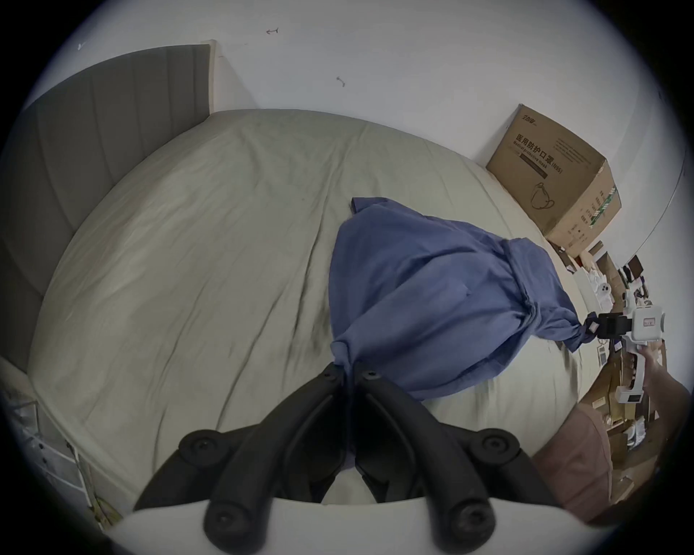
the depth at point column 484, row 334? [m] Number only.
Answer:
0.149
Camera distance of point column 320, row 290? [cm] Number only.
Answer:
21.7
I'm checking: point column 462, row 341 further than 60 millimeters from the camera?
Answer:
Yes
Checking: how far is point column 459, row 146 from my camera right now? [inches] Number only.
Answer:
33.8
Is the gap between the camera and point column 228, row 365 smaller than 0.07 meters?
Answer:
No
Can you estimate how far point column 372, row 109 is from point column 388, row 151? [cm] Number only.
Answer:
43.8
